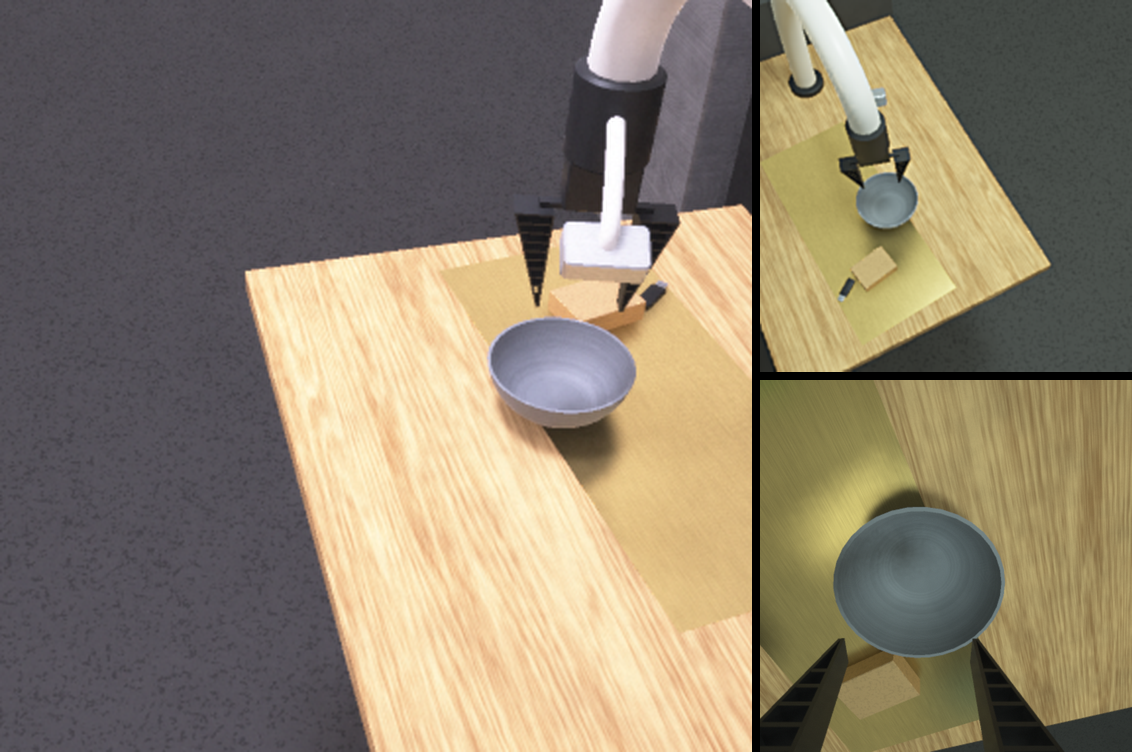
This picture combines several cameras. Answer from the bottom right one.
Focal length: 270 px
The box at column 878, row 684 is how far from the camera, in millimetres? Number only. 293
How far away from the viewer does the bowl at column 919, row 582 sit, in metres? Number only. 0.27
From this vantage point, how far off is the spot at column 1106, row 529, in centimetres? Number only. 27
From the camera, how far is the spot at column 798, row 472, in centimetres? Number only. 22
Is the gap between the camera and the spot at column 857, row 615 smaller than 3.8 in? no
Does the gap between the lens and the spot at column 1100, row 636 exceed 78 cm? no
